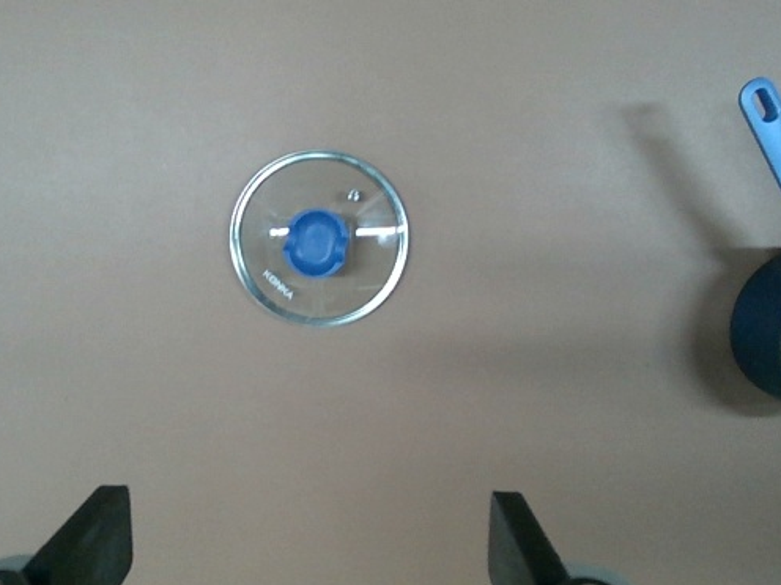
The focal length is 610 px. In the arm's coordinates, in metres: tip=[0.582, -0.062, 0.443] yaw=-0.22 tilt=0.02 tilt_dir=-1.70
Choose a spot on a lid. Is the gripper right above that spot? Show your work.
Lid: pixel (322, 238)
Spot straight below the gripper: (339, 311)
Error right in the picture ~ -0.012 m
Error up in the picture ~ 0.074 m
Picture right, in the arm's axes = (cos(yaw), sin(yaw)) = (cos(-0.22), sin(-0.22)) = (0.976, -0.218)
Picture up, in the arm's axes = (-sin(yaw), cos(yaw)) = (0.218, 0.976)
Move = error right * picture right + error up * picture up = -0.012 * (0.976, -0.218) + 0.074 * (0.218, 0.976) = (0.004, 0.075) m
Target = tip + move = (0.582, -0.062) + (0.004, 0.075) = (0.586, 0.013) m
Length of the move = sqrt(0.004**2 + 0.075**2) = 0.075 m
Lined up (within 0.02 m)? 0.075 >= 0.02, so no
